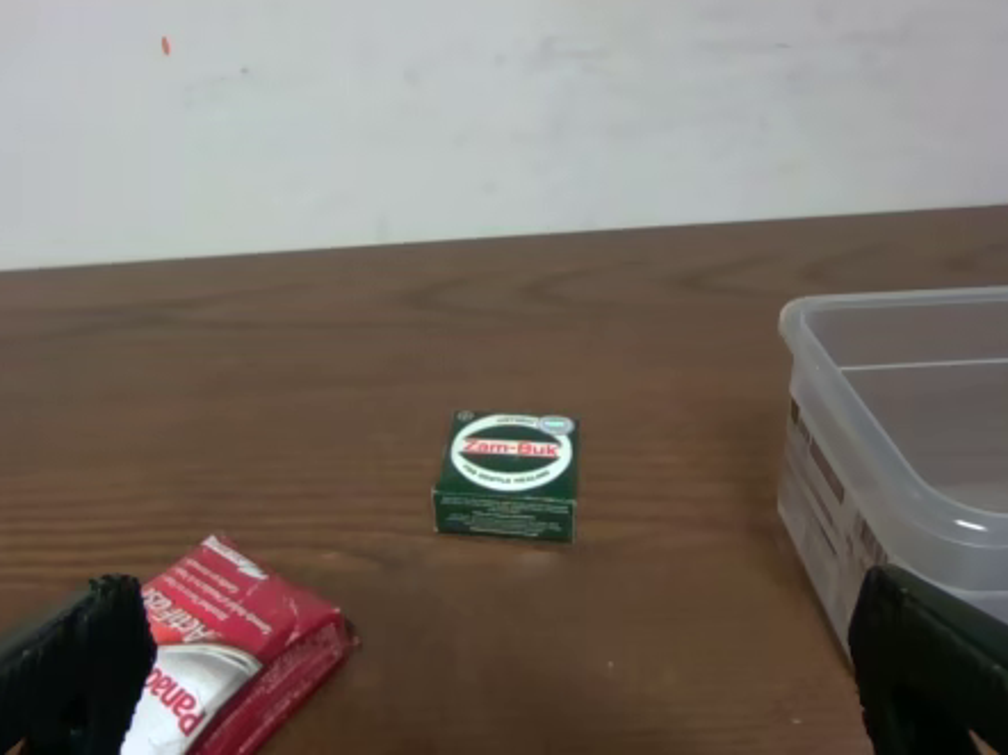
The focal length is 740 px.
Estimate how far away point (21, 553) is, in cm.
34.1
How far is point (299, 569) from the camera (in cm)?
32.3
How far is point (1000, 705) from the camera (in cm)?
6.8
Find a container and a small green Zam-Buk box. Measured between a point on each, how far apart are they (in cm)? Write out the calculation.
Container: at (995, 439), depth ~ 34.5 cm
Small green Zam-Buk box: at (505, 493), depth ~ 32.0 cm
Difference across the image ~ 23.2 cm
Depth difference = 34.5 - 32.0 = 2.5 cm
Straight-line distance = sqrt(difference across the image**2 + depth difference**2) = sqrt(23.2**2 + 2.5**2) = 23.3 cm
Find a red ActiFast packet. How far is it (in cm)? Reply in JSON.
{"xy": [256, 639], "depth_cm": 24.8}
